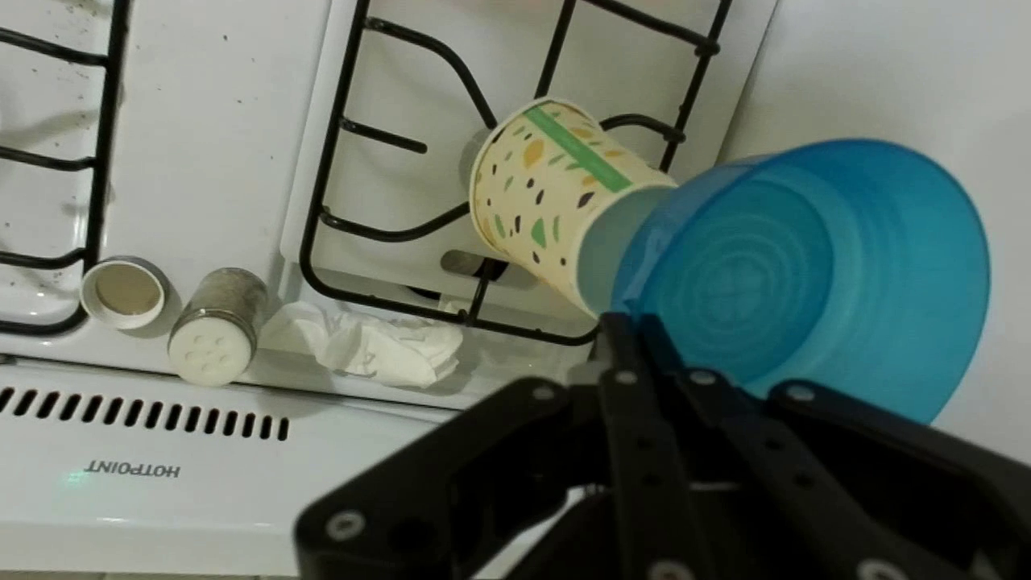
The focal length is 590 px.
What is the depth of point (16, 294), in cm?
36.7
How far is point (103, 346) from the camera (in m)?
0.378
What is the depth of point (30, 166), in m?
0.352
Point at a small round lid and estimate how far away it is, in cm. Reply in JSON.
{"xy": [209, 345], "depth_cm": 31.0}
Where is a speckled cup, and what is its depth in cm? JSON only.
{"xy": [567, 192], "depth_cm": 23.9}
